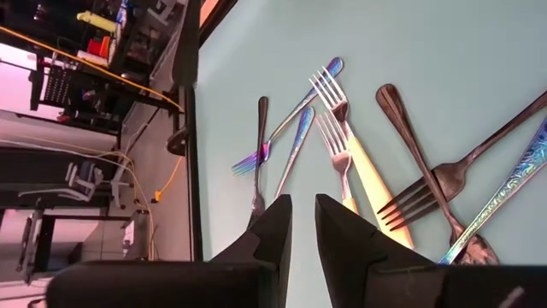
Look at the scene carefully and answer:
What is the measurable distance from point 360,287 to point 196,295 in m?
0.041

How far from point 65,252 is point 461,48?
3.941 metres

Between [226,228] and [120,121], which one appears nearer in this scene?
[226,228]

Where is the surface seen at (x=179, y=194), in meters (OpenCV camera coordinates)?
(-0.876, 0.345, 2.521)

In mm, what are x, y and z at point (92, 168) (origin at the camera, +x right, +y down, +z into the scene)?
(-2365, 157, 3541)

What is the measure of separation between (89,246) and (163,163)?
1.341 metres

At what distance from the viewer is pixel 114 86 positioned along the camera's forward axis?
2.113 m

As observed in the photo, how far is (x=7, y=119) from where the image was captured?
11.218 ft

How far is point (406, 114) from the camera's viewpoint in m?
0.238

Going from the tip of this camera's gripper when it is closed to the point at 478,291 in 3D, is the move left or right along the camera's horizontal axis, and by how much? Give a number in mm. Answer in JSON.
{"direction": "right", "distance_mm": 16}

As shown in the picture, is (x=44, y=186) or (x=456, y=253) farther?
(x=44, y=186)

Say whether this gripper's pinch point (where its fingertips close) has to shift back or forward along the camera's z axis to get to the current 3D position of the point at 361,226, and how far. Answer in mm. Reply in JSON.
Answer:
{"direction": "back", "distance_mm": 33}

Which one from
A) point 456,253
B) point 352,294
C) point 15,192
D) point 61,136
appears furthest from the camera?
point 61,136

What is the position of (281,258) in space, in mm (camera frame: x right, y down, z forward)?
(1, 23, 62)

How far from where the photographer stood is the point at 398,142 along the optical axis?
0.781 ft

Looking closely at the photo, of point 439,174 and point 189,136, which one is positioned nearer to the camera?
point 439,174

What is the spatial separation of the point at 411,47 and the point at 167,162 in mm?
2948

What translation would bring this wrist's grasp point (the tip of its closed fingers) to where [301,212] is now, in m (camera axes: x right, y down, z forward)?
(0.018, 0.042, 0.196)

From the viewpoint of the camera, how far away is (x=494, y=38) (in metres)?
0.199

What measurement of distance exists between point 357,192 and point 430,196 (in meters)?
0.064

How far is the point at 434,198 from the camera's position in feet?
0.677

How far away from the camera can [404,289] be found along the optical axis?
4.5 centimetres

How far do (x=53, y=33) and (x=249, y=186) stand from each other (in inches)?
144.65

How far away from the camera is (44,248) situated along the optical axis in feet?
8.159

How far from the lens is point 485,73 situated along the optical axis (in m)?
0.200

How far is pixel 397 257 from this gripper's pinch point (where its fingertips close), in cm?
5.2

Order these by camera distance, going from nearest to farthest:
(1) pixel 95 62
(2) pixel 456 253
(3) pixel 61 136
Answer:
1. (2) pixel 456 253
2. (1) pixel 95 62
3. (3) pixel 61 136
